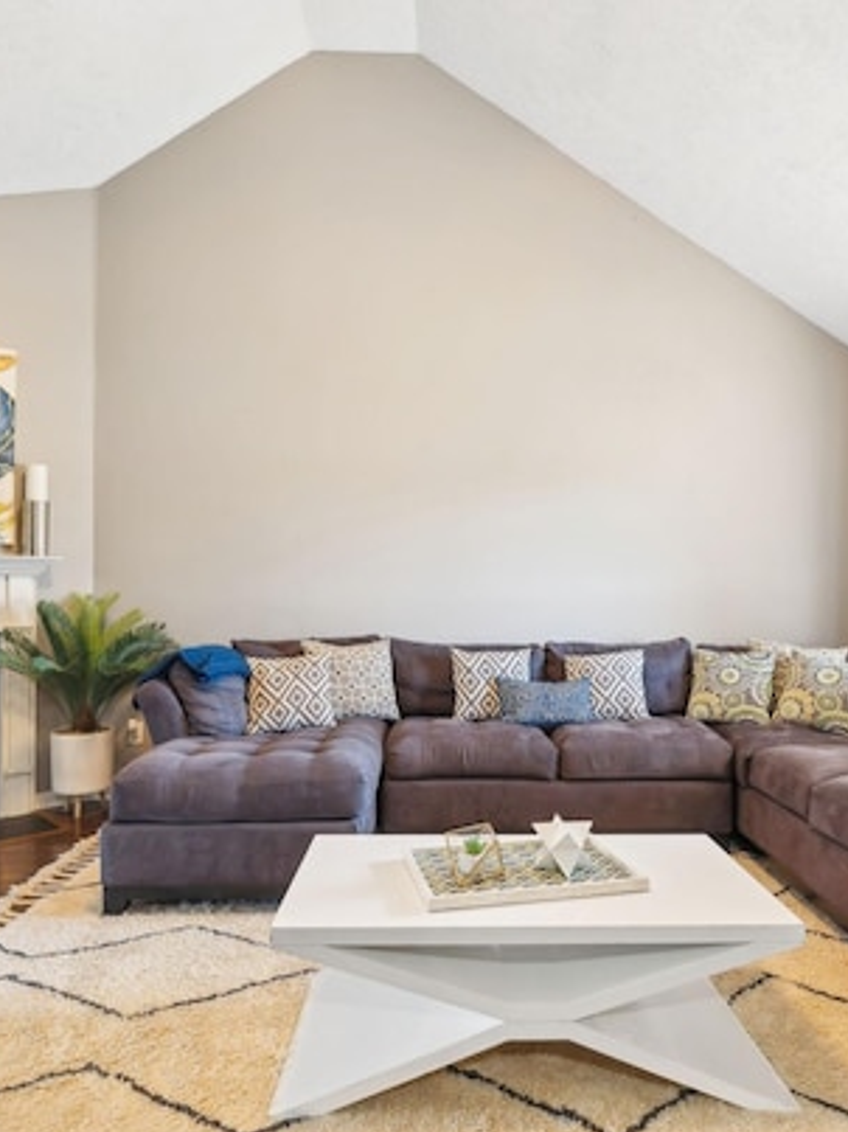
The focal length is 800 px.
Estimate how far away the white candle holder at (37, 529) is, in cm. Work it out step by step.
Edges: (35, 500), (34, 557)
Actual span: about 27.1 cm
Span in pixels = sqrt((35 - 34)^2 + (557 - 500)^2) = 57 px
Distance from the camera = focal length * actual span / span in pixels = 800 * 27.1 / 57 = 380.4 cm
